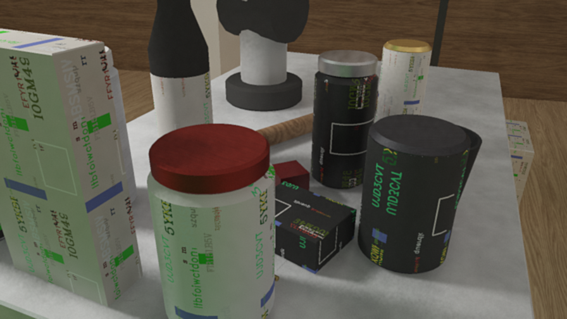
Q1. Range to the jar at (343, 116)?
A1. roughly 426 millimeters

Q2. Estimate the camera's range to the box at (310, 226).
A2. roughly 352 millimeters

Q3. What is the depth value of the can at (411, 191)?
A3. roughly 313 millimeters

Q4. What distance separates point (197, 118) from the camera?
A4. roughly 453 millimeters

